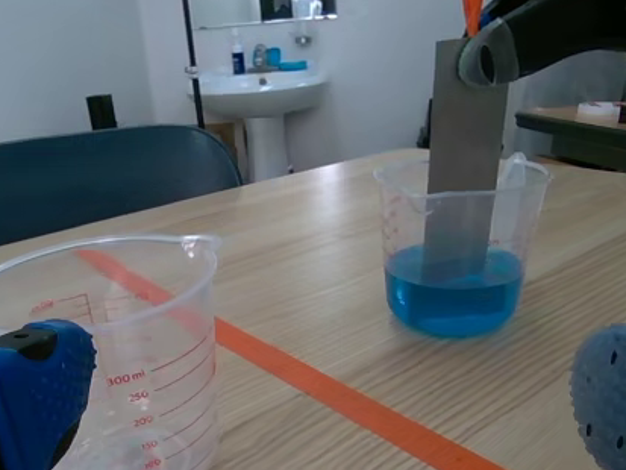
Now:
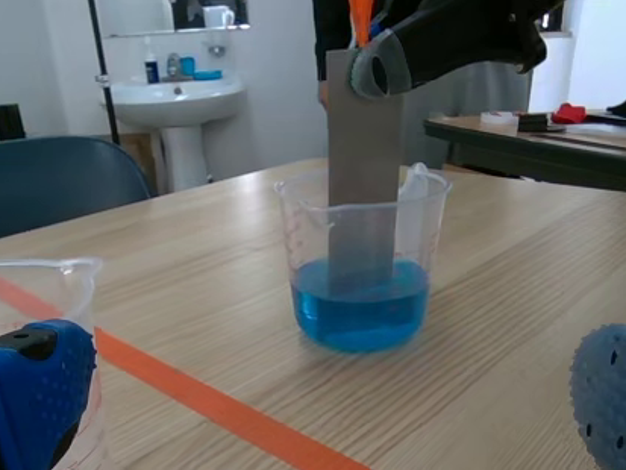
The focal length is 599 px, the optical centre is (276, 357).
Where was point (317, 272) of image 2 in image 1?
[412, 258]
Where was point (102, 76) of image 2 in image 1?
[191, 67]
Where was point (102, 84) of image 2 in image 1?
[191, 75]
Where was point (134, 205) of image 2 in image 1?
[225, 191]
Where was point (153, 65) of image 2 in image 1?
[240, 56]
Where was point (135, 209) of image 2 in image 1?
[227, 196]
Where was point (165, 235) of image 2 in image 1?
[257, 221]
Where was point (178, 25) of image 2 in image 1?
[265, 15]
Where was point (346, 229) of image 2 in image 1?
[443, 217]
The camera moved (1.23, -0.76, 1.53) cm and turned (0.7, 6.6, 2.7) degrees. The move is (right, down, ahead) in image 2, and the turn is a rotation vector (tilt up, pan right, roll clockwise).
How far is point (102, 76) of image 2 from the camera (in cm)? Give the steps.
Match in image 1: (191, 67)
Lens distortion: small
With the camera's turn undone = (191, 67) rotated by (-0.7, -6.6, -2.7) degrees = (106, 75)
Parallax in x = 106 - 102 = 4 px, too small to triangulate
Estimated depth ≈ 205.1 cm
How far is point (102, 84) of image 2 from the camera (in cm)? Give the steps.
Match in image 1: (191, 75)
Lens distortion: small
With the camera's turn undone = (191, 75) rotated by (-0.7, -6.6, -2.7) degrees = (106, 83)
Parallax in x = 106 - 102 = 4 px, too small to triangulate
Estimated depth ≈ 206.1 cm
